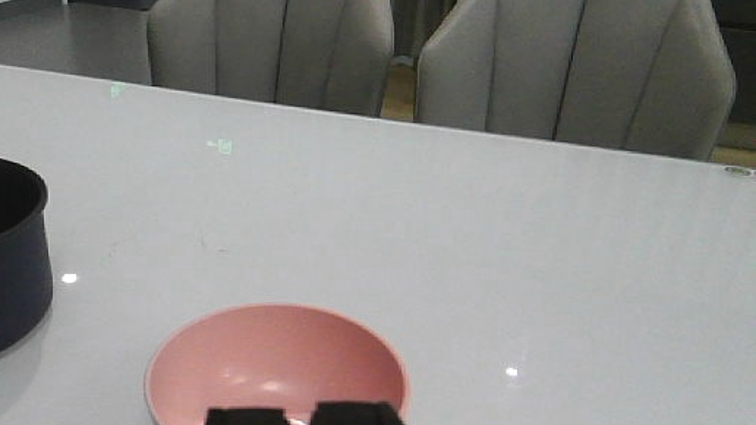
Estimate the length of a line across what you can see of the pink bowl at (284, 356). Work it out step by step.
Actual span ≈ 13.2 cm
Opposite edges: (145, 389), (404, 369)
Span in pixels = √((404 - 145)² + (389 - 369)²) = 260 px
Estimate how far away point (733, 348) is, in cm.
50.2
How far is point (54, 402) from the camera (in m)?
0.427
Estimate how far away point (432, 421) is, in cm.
42.5
